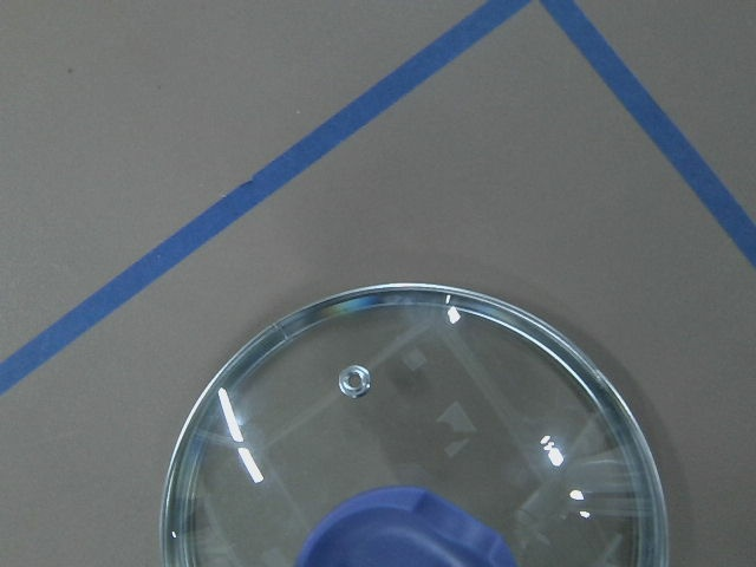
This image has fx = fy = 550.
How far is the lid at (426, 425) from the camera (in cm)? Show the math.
Actual size: about 16.7 cm
Edges: (184, 425), (637, 425)
Size in the image = 637 - 184 = 453 px
Depth = focal length * actual size / size in the image = 550 * 16.7 / 453 = 20.3 cm
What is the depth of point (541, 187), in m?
0.205
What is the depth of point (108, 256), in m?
0.213
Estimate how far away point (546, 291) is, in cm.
20.3
